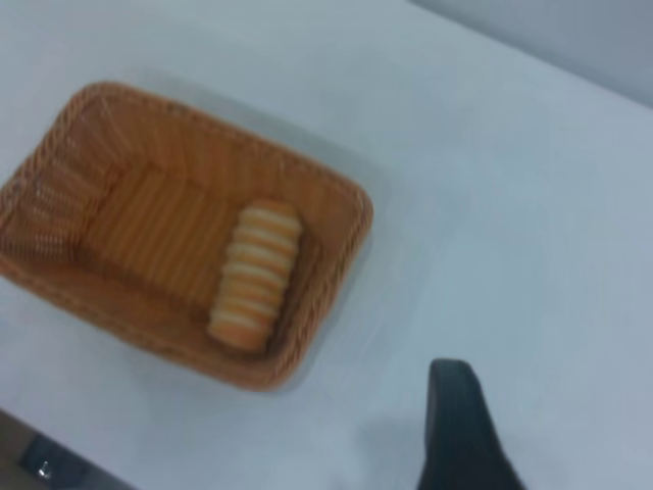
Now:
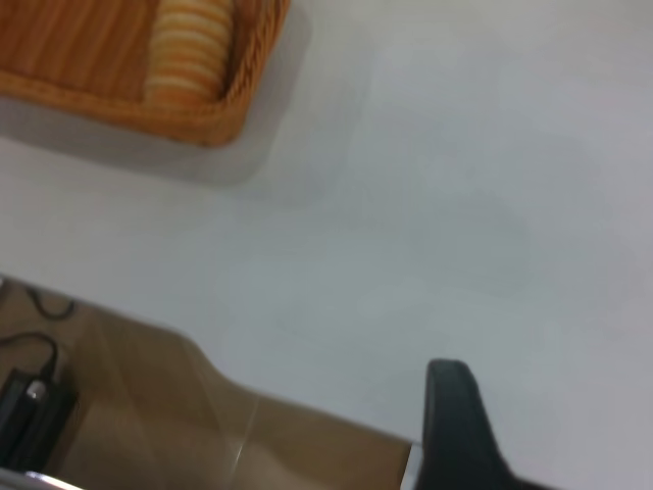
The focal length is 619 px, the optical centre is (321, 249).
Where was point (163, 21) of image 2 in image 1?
[237, 251]
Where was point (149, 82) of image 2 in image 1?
[216, 313]
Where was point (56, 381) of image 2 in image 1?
hidden
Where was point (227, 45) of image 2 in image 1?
[289, 274]
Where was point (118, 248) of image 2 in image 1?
[170, 444]
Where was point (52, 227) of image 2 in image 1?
[119, 413]
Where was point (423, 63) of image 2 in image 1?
[469, 299]
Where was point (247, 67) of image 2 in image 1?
[298, 339]
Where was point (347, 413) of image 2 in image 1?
out of view
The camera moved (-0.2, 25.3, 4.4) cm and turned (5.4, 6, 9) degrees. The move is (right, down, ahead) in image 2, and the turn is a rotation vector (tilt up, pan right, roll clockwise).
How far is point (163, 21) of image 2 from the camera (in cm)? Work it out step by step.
Same point in image 1: (237, 251)
Lens distortion: small
With the camera's turn undone = (237, 251) rotated by (-5.4, -6, -9) degrees = (175, 329)
Parallax in y = 329 - 21 = 308 px
Pixels from centre = 329 - 249 = 80 px
Depth = (focal length * move down - pixels from centre * move ahead) / parallax = (619 * 25.3 - 80 * 4.4) / 308 = (15660.7 - 352) / 308 = 15308.7 / 308 = 49.7 cm
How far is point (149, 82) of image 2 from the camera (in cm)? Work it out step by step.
Same point in image 1: (216, 313)
Lens distortion: small
With the camera's turn undone = (216, 313) rotated by (-5.4, -6, -9) degrees = (162, 396)
Parallax in y = 396 - 82 = 314 px
Pixels from centre = 396 - 249 = 147 px
Depth = (focal length * move down - pixels from centre * move ahead) / parallax = (619 * 25.3 - 147 * 4.4) / 314 = (15660.7 - 646.8) / 314 = 15013.9 / 314 = 47.8 cm
